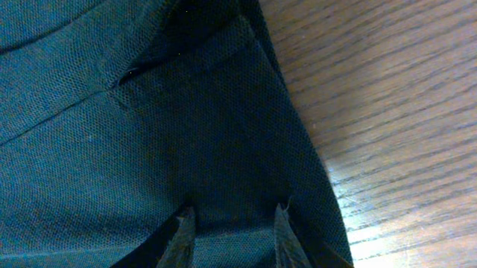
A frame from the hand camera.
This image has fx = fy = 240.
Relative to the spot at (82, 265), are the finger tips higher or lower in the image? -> Higher.
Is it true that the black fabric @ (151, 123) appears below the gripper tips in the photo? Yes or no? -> No.
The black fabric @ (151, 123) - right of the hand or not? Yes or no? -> No.
